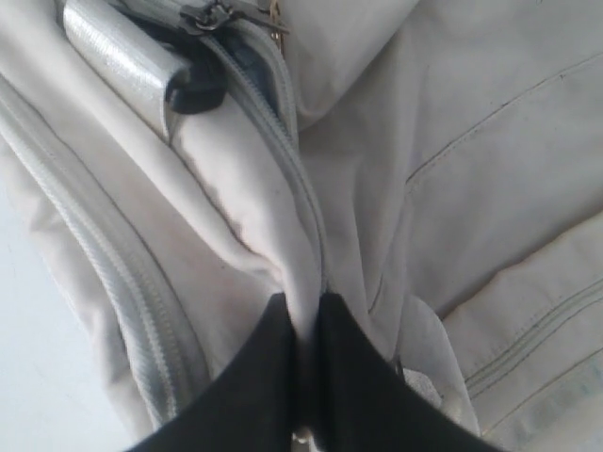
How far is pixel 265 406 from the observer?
70mm

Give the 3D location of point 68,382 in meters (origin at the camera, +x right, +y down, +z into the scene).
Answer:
(-0.150, 0.115, 0.303)

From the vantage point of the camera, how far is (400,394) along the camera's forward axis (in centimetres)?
7.4

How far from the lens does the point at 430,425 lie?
0.065m

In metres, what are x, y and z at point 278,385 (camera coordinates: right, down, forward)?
(-0.004, 0.030, 0.078)

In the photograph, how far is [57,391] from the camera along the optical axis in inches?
11.88

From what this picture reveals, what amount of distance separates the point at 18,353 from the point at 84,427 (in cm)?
6.9

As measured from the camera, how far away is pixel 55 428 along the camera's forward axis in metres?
0.294

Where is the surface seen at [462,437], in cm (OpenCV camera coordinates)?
(2.1, 3.1, 6.2)

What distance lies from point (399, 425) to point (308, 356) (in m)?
0.037

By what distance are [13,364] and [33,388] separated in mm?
22

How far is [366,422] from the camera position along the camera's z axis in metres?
0.066

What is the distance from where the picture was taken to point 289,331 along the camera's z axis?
0.316ft

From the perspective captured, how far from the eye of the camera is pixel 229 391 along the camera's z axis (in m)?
0.075

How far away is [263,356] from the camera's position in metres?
0.085
